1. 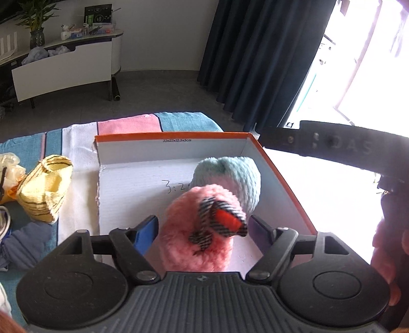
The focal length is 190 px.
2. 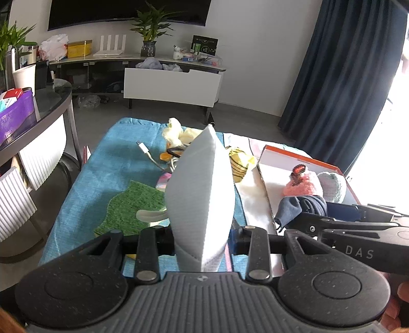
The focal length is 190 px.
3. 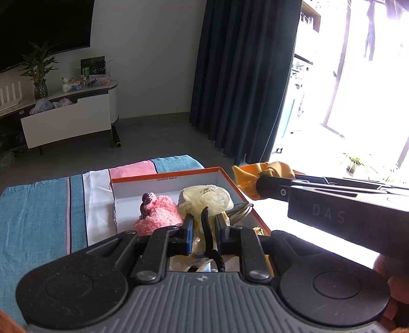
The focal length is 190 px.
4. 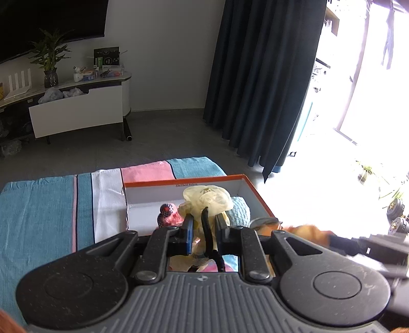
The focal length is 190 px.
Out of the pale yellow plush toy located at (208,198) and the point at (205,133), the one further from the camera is the point at (205,133).
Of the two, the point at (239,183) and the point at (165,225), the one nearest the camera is the point at (165,225).
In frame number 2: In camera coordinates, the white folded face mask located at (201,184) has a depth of 87 mm.
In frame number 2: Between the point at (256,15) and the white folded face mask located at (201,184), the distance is 1701 mm.
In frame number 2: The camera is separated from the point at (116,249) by 78 mm.
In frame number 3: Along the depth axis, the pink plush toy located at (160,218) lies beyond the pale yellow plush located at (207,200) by 111 mm.
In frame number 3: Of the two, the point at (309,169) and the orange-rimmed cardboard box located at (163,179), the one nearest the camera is the orange-rimmed cardboard box located at (163,179).
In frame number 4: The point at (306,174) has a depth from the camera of 1279 mm.
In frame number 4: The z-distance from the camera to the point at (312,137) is 1826 mm.
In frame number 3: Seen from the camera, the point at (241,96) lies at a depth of 1062 mm.
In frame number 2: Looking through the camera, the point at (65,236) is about 201 mm away.
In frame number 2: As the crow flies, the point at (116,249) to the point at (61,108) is 512 mm.
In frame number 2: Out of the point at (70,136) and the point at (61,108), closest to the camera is the point at (61,108).
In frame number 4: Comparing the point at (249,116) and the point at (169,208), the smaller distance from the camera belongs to the point at (169,208).
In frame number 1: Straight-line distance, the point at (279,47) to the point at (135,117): 780 mm.
